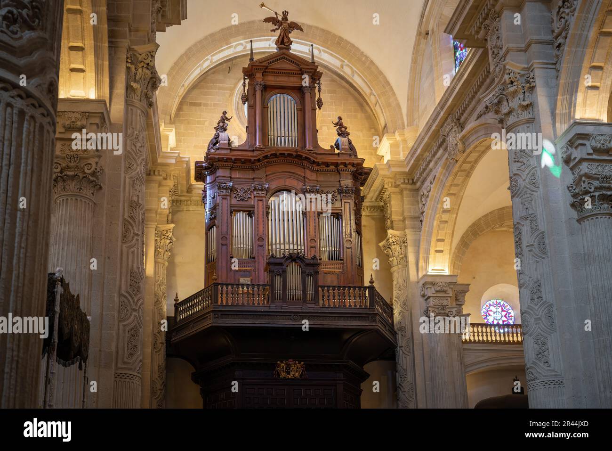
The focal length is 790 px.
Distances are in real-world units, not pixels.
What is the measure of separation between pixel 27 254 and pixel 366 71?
68.3 feet

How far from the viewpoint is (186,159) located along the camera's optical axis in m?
22.5

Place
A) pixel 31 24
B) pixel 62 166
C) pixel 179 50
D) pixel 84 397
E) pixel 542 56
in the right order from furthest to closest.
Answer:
pixel 179 50
pixel 542 56
pixel 62 166
pixel 84 397
pixel 31 24

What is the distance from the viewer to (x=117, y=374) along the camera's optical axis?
40.2ft

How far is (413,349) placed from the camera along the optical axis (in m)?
21.5

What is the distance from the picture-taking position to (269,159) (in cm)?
2183

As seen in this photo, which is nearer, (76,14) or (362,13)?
(76,14)

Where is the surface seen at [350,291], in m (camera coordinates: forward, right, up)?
(20.05, 1.13, -1.66)

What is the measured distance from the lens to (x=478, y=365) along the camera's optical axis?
22.9m

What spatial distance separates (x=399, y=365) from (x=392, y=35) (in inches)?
390

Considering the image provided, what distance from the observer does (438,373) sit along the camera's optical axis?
20844 mm

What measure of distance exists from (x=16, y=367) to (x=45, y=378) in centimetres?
241

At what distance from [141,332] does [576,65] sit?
8.67 meters

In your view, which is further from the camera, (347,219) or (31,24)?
(347,219)

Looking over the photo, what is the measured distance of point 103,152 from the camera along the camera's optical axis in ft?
40.7

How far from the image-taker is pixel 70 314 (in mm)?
8172

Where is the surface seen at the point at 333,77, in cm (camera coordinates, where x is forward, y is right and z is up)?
(2694, 93, 500)

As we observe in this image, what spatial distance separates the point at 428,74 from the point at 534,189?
9.64m

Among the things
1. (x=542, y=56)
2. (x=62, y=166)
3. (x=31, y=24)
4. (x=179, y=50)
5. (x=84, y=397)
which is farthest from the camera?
(x=179, y=50)

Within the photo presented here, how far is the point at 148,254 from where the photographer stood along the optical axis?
20828 mm

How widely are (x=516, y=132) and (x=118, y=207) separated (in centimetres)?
711

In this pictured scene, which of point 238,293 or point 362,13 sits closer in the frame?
point 238,293

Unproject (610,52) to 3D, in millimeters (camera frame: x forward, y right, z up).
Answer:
(13523, 5188, 2948)
